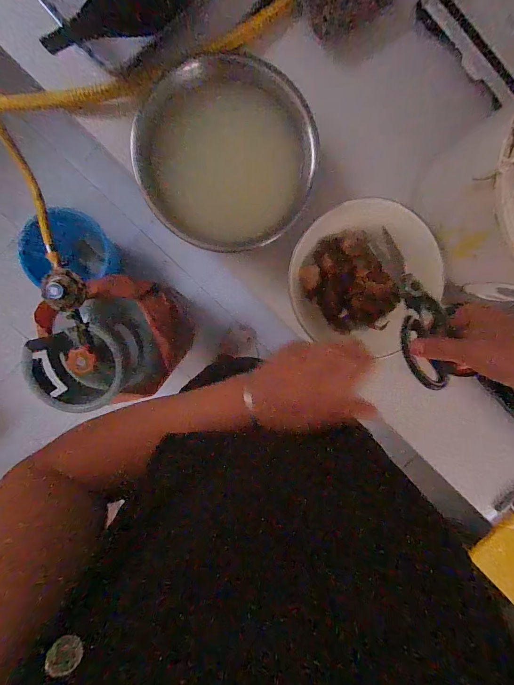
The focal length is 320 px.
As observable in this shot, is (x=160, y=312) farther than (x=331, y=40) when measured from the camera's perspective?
Yes

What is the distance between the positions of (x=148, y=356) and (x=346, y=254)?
0.51 m

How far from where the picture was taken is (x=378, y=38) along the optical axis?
44.6 centimetres

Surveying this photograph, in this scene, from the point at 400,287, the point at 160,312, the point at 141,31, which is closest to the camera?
the point at 400,287

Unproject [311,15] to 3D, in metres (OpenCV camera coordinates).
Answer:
(0.071, -0.426, 0.420)

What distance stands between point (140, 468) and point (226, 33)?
533 mm

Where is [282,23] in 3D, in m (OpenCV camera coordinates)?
(0.033, -0.417, 0.422)

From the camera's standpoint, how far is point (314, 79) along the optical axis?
45.1 cm

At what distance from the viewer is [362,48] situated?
445 mm

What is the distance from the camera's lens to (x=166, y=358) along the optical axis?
80.1 cm

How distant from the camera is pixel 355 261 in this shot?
18.09 inches

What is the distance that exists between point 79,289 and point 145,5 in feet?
1.52

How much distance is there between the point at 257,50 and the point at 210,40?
0.201 feet

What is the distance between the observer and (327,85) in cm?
45.8

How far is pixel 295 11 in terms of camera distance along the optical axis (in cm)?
41.9

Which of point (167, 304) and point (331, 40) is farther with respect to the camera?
point (167, 304)

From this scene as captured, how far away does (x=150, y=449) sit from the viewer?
0.29 metres

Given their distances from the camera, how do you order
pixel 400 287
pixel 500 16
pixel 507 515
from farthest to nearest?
1. pixel 507 515
2. pixel 500 16
3. pixel 400 287

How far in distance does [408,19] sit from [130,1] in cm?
36.4

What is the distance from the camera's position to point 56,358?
0.65 meters

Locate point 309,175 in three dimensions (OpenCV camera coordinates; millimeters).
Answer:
(65, -205, 397)

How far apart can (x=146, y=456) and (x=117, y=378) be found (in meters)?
0.37
